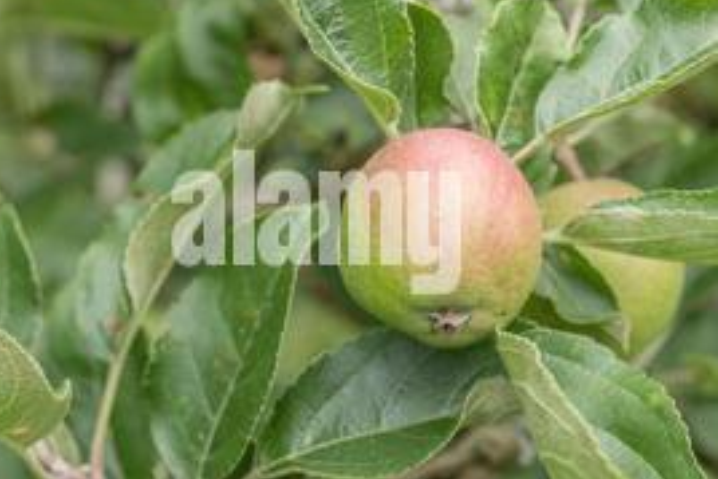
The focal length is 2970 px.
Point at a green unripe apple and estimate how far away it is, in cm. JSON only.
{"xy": [435, 226], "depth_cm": 65.8}
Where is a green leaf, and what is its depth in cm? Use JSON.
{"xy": [344, 6], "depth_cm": 67.8}
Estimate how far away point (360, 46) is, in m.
0.685
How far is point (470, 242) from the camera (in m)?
0.655
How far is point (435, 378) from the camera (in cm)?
71.5
